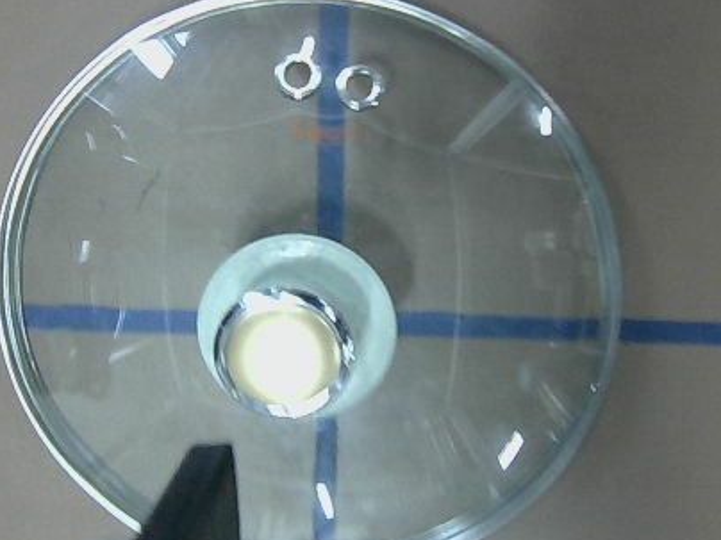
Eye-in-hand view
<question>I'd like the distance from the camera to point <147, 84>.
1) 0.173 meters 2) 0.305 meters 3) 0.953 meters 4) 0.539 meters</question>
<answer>2</answer>
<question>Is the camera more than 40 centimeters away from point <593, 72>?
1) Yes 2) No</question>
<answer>2</answer>
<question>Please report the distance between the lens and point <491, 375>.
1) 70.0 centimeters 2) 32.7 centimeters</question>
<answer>2</answer>
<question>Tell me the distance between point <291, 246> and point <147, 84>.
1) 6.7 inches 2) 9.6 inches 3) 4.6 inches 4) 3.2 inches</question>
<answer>4</answer>
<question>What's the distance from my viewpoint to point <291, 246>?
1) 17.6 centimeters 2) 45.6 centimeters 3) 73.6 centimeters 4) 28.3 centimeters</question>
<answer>4</answer>
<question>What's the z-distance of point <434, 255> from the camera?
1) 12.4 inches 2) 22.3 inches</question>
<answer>1</answer>
